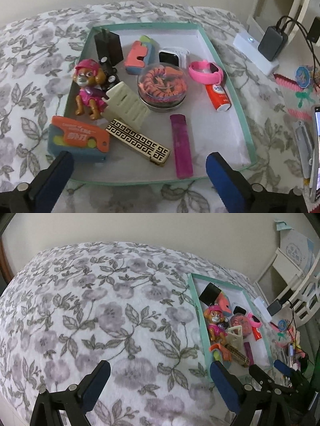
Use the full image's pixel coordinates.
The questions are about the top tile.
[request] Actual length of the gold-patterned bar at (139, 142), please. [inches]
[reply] 3.1
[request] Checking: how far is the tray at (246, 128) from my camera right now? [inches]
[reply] 6.9
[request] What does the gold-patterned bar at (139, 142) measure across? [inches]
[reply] 0.8
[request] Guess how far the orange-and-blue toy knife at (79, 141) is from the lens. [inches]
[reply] 6.5
